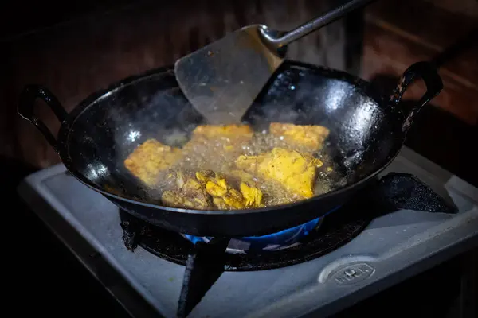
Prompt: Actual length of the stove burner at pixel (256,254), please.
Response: 0.211 m

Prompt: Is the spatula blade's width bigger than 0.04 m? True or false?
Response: true

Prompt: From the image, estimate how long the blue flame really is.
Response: 0.139 m

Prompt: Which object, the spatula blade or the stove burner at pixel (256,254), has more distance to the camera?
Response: the spatula blade

